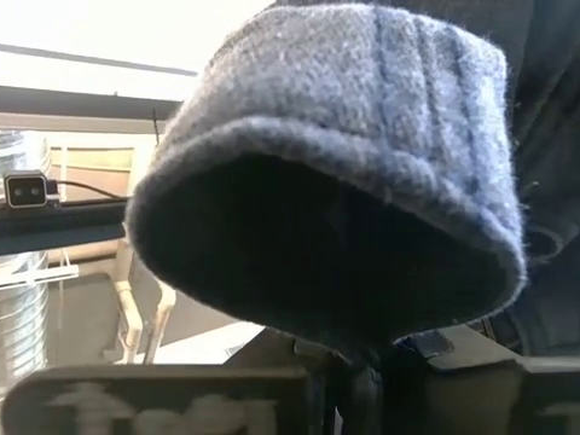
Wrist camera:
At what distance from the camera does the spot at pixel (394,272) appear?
9.0 centimetres

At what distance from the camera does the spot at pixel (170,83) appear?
102.8 centimetres

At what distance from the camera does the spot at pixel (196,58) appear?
103.2 centimetres

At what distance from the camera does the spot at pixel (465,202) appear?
5.2 centimetres

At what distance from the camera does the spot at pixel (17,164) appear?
121.7 centimetres

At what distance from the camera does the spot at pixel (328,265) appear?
9.5 centimetres

